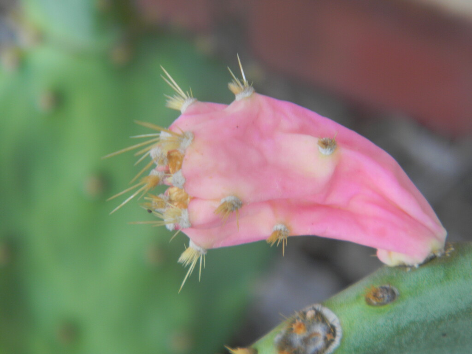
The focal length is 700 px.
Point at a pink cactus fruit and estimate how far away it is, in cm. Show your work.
Position in the image: (278, 180)
Edge pixels: (110, 155), (436, 216)
Apparent size = √((436 − 110)² + (216 − 155)²) = 332 px
Real size ≈ 5.2 cm
Distance from the camera = focal length × real size ÷ apparent size = 700 × 5.2 ÷ 332 = 11.0 cm
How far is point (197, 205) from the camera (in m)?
0.104
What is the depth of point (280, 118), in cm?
11.1
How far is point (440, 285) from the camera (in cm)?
11.8
